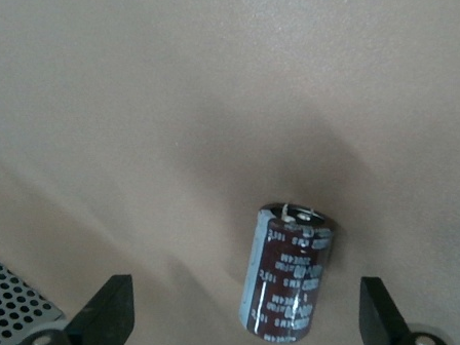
In which direction and by how much should the end effector translate sideways to align with the capacitor in millimetres? No need to be exact. Say it as you would aloud. Answer: Eighteen millimetres right.
How should the TCP move vertically in its camera image, up or down, to point straight at the capacitor? Answer: Up.
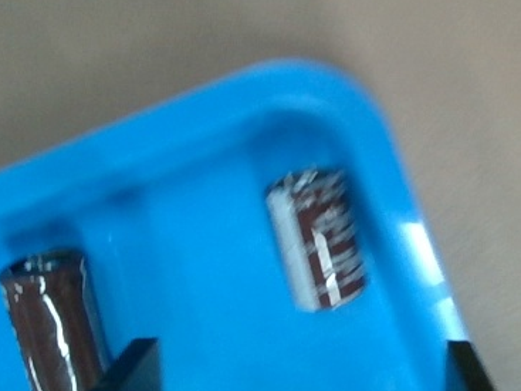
In which direction and by how much should the end effector translate sideways to align with the dark brown electrolytic capacitor seen at (46,286) in millimetres? No need to be exact. Say it as you would aloud. Answer: Ninety-three millimetres left.
How should the TCP move vertically in its camera image, up or down, to point straight at the dark brown electrolytic capacitor seen at (46,286)? Answer: Up.
